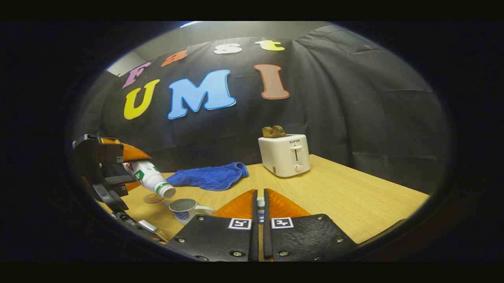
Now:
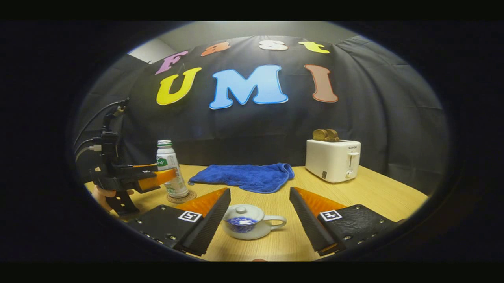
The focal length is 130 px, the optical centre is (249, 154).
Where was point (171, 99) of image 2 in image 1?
[136, 113]
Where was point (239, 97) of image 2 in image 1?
[192, 105]
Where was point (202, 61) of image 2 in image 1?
[161, 72]
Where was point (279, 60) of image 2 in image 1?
[230, 64]
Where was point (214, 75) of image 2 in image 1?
[170, 86]
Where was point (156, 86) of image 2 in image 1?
[123, 100]
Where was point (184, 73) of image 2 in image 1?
[145, 86]
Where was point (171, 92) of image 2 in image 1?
[135, 106]
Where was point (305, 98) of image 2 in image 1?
[255, 98]
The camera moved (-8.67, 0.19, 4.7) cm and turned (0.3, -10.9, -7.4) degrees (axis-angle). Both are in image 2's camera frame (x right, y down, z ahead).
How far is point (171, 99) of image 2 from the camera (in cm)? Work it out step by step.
In image 1: (136, 113)
Lens distortion: too large to triangulate
Depth by eye ≈ 61.3 cm
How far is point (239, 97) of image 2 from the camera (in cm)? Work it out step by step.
In image 1: (192, 105)
Lens distortion: too large to triangulate
Depth by eye ≈ 55.6 cm
